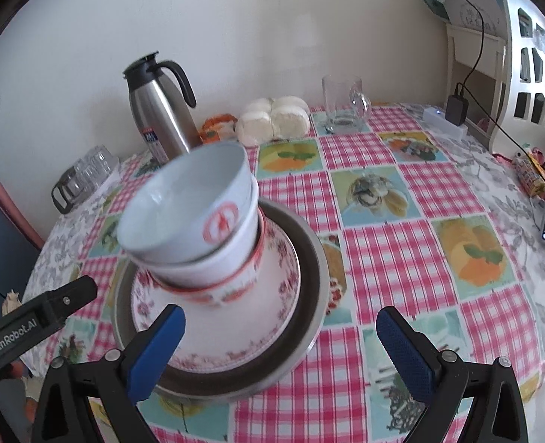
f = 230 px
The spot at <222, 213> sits 12.7 cm from the camera.
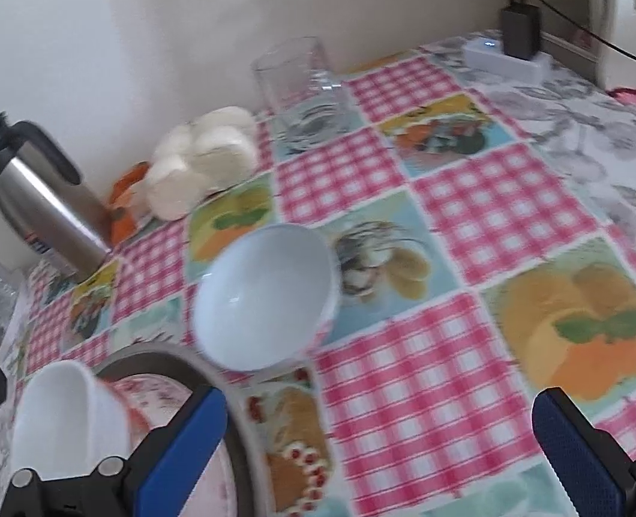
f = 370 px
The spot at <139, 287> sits 40.3 cm from the camera.
